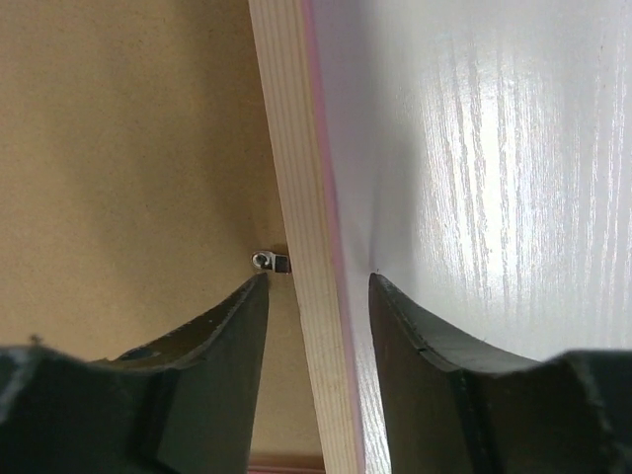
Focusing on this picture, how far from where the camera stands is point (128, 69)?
0.459 ft

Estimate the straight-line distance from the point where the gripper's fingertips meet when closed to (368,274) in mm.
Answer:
22

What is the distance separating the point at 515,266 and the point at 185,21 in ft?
0.49

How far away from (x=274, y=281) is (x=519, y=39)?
0.400 feet

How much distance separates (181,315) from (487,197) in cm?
13.9

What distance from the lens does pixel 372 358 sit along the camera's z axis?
0.17 metres

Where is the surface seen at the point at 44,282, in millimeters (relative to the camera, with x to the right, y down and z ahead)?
(-131, 20, 181)

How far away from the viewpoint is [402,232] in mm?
148

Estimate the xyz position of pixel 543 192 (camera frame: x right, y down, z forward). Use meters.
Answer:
(0.078, -0.017, 0.135)

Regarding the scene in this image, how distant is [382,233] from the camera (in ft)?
0.49

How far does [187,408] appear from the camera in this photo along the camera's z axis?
6.2cm

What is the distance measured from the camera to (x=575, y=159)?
5.10 inches

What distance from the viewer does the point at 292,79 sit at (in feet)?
0.41

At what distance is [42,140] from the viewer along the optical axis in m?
0.15

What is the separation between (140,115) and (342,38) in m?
0.08

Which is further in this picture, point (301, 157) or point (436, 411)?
point (301, 157)

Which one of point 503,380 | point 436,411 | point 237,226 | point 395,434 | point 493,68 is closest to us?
point 503,380

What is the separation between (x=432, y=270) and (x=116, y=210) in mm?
133

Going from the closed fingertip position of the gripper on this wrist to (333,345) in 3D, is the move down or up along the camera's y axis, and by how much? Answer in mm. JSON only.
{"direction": "down", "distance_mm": 27}

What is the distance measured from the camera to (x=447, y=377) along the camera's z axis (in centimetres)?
5.8

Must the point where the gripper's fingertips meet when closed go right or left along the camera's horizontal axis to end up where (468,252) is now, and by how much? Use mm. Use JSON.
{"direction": "right", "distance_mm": 58}

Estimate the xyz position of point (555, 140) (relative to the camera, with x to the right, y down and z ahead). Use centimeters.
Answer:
(7.9, -3.3, 12.8)

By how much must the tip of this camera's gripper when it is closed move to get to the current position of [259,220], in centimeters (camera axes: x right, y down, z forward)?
(-2.3, -2.4, 0.4)

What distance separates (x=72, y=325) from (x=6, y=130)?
0.09 m

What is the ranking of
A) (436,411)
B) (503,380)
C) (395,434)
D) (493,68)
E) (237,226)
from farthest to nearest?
1. (237,226)
2. (493,68)
3. (395,434)
4. (436,411)
5. (503,380)

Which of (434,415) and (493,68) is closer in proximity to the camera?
(434,415)

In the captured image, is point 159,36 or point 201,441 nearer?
point 201,441
